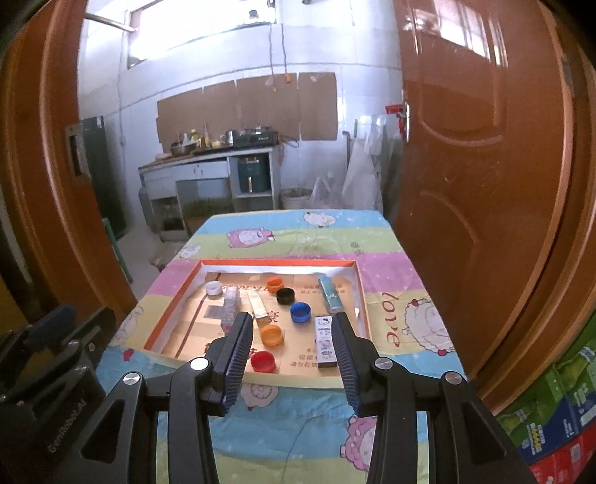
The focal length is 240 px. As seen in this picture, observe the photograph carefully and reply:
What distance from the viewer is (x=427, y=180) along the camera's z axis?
2.567ft

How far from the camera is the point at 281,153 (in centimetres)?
197.5

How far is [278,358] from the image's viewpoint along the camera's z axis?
277 millimetres

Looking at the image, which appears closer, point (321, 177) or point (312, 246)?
point (312, 246)

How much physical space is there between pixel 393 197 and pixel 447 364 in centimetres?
147.3

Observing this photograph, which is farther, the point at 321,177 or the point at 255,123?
the point at 255,123

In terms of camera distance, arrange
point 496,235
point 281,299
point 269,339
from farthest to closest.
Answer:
point 496,235 > point 281,299 > point 269,339

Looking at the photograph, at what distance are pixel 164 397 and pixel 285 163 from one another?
84.48 inches

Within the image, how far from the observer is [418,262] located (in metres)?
0.903

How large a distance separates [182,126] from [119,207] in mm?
1265

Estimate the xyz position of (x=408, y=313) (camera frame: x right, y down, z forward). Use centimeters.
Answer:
(17.5, 11.1, 33.3)

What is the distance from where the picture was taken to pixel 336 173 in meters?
2.071

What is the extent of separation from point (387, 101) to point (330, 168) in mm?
863

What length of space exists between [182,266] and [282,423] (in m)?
0.393

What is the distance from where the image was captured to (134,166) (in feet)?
7.039

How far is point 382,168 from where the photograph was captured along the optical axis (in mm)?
1545

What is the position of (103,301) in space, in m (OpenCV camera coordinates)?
(-0.325, 0.094, 0.289)

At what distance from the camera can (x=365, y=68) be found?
164.7 cm

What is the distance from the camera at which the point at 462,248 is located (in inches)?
22.90

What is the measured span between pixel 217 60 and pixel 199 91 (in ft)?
1.182

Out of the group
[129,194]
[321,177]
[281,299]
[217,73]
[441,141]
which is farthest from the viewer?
[129,194]

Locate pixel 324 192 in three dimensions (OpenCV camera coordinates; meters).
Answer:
(0.157, -0.295, 1.397)
